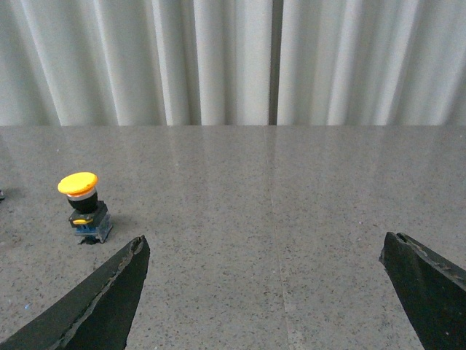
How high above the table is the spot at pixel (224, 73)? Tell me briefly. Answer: Its height is 10.9 centimeters.
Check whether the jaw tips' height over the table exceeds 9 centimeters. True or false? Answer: true
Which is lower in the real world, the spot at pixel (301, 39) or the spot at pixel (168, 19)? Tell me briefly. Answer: It's the spot at pixel (301, 39).
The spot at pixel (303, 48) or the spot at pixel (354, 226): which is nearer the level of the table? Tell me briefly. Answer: It's the spot at pixel (354, 226).
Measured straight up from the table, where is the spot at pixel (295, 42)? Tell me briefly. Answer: Its height is 17.5 centimeters.
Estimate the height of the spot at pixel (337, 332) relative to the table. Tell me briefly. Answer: Its height is 0.0 centimeters.
